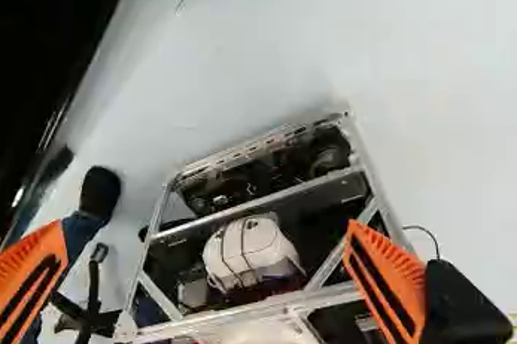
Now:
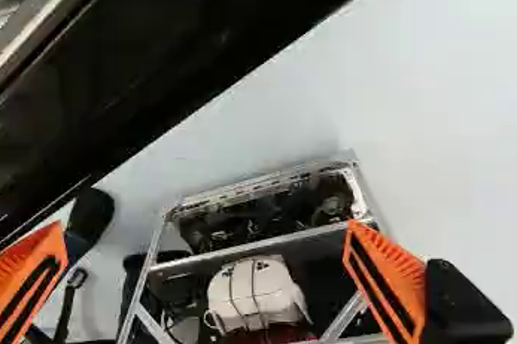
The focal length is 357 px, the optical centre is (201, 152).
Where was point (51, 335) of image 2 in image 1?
[84, 307]
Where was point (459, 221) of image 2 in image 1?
[470, 159]
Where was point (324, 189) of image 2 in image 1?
[319, 143]
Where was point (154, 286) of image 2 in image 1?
[159, 253]
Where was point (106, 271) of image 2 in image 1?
[124, 243]
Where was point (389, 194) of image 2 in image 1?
[386, 137]
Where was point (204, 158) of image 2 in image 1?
[199, 125]
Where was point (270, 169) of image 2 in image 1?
[266, 127]
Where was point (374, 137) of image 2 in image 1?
[368, 83]
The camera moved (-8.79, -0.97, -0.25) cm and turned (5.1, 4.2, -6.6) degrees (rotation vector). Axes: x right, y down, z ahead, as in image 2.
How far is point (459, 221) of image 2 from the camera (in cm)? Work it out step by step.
Match in image 1: (470, 159)
Lens distortion: small
With the camera's turn undone = (470, 159) rotated by (-5.1, -4.2, 6.6) degrees = (429, 218)
Shift in x = 429 - 459 = -30 px
Pixels from centre = 429 - 201 = 228 px
Depth = (focal length * move right - pixels from centre * move ahead) / shift = (357 * (-8.79) - 228 * (-0.25)) / (-30) = (-3138.03 - (-57)) / (-30) = -3081.03 / (-30) = 102.7 cm
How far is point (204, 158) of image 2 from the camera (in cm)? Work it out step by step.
Match in image 1: (199, 125)
Lens distortion: small
With the camera's turn undone = (199, 125) rotated by (-5.1, -4.2, 6.6) degrees = (174, 155)
Shift in x = 174 - 204 = -30 px
Pixels from centre = 174 - 201 = -27 px
Depth = (focal length * move right - pixels from centre * move ahead) / shift = (357 * (-8.79) - (-27) * (-0.25)) / (-30) = (-3138.03 - 6.75) / (-30) = -3144.78 / (-30) = 104.8 cm
